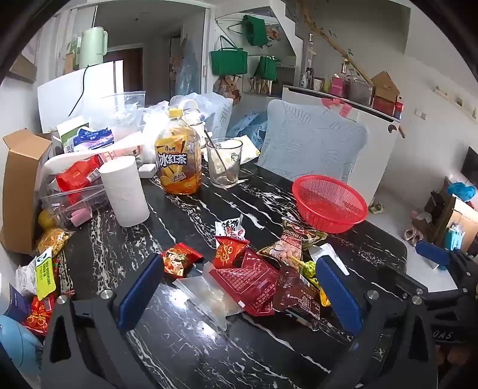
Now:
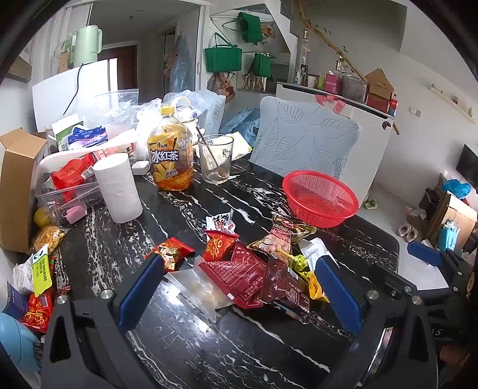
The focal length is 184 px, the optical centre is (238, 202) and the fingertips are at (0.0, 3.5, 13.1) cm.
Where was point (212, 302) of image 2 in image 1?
[223, 310]
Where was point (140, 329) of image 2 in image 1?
[147, 335]
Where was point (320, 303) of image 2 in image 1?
[330, 310]
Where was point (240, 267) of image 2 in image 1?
[251, 274]
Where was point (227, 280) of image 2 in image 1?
[238, 288]
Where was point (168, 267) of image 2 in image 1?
[176, 273]
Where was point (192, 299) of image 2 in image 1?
[201, 306]
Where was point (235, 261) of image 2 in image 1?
[246, 268]
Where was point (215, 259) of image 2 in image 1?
[226, 265]
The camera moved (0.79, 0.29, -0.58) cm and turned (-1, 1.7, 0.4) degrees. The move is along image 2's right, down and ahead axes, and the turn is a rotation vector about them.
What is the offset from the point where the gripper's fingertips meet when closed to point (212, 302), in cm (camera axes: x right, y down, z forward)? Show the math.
Match in image 1: (223, 310)
Lens distortion: too large to triangulate
Depth by eye ≈ 19.4 cm
Right of the camera ≈ -3.0 cm
Down from the camera ≈ 11.8 cm
From the fingertips = (right, down, depth) - fingertips = (-3.0, 11.8, 19.4) - (0.0, 3.5, 13.1) = (-3.0, 8.3, 6.3) cm
Between the fingers? no
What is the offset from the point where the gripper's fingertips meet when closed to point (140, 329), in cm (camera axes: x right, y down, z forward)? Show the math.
Match in image 1: (147, 335)
Lens distortion: too large to triangulate
Depth by eye ≈ 17.6 cm
Right of the camera ≈ -13.1 cm
Down from the camera ≈ 16.9 cm
From the fingertips = (right, down, depth) - fingertips = (-13.1, 16.9, 17.6) - (0.0, 3.5, 13.1) = (-13.1, 13.4, 4.5) cm
Between the fingers? no
